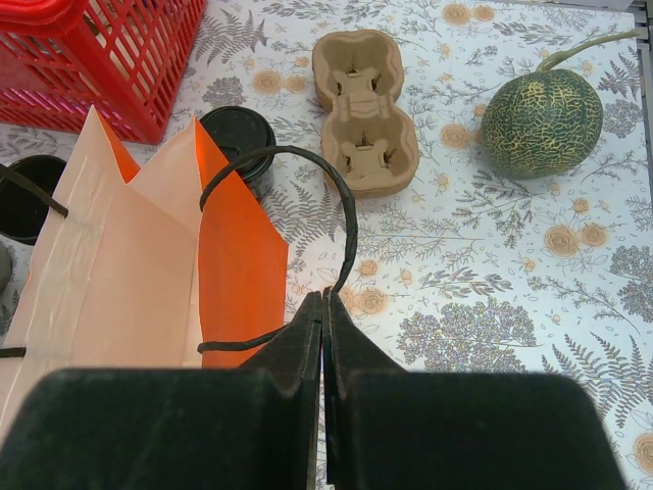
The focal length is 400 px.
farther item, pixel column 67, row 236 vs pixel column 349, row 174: pixel column 349, row 174
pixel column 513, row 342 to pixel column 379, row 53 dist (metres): 0.379
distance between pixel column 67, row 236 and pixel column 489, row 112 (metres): 0.422
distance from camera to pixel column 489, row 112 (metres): 0.446
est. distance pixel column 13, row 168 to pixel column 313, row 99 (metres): 0.347
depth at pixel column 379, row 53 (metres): 0.495
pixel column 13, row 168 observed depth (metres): 0.390
